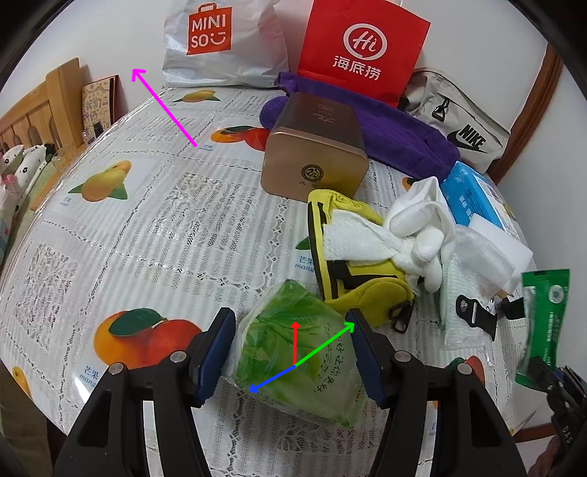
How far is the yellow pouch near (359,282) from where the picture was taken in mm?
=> 143
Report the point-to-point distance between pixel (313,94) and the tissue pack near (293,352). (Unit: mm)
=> 434
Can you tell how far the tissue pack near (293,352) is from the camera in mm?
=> 83
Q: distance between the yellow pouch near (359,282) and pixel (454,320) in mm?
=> 98
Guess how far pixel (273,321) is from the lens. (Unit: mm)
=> 87
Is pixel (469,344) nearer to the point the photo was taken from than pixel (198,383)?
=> no
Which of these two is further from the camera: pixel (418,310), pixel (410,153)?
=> pixel (410,153)
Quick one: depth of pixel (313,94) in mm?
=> 345
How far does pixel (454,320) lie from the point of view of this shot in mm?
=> 145
